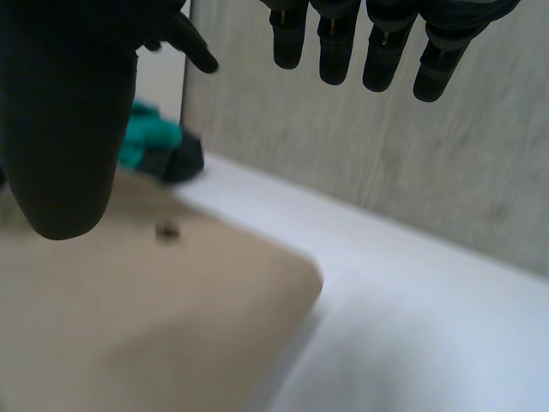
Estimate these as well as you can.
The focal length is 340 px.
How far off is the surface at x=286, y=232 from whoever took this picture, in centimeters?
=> About 46.1cm
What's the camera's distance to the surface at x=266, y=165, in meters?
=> About 0.781m
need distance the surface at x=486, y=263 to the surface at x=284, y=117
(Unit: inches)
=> About 18.2in
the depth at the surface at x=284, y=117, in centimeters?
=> About 73.0cm
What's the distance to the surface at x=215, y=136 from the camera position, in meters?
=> About 0.877m
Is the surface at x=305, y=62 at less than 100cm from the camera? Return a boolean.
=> True
